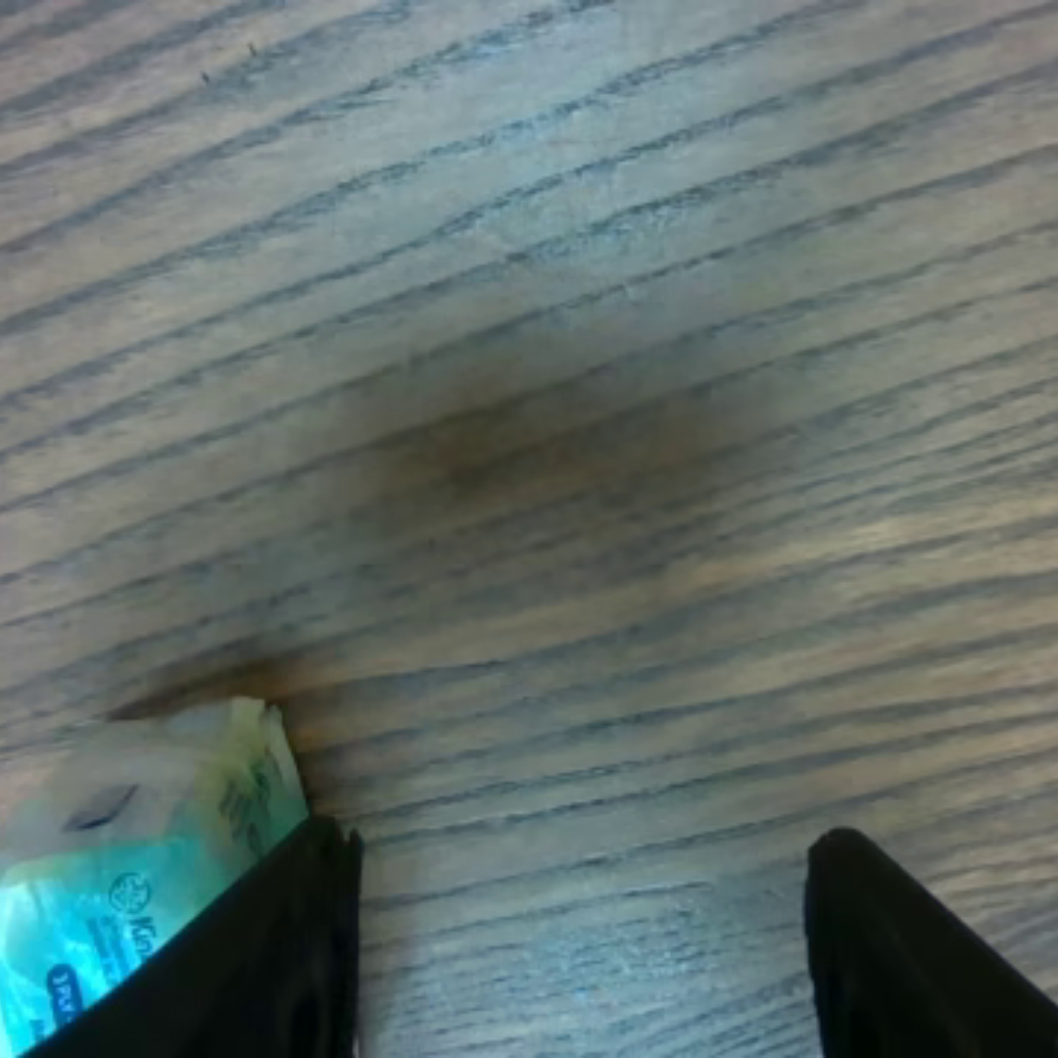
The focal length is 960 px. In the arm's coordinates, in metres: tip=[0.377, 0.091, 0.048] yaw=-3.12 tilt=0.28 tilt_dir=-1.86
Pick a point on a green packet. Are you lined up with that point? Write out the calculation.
Green packet: pixel (168, 803)
Spot straight below the gripper: (579, 693)
Gap right in the picture ≈ -0.050 m
Gap up in the picture ≈ 0.000 m
Picture right, in the arm's axes = (cos(yaw), sin(yaw)) = (cos(-3.12), sin(-3.12)) = (-1.000, -0.022)
Picture up, in the arm's axes = (-sin(yaw), cos(yaw)) = (0.022, -1.000)
Move = gap right × picture right + gap up × picture up = -0.050 × (-1.000, -0.022) + 0.000 × (0.022, -1.000) = (0.050, 0.001) m
New position = tip + move = (0.377, 0.091) + (0.050, 0.001) = (0.427, 0.092) m
Length of the move = √(0.050² + 0.001²) = 0.050 m
Lined up (within 0.02 m)? 0.050 ≥ 0.02, so no
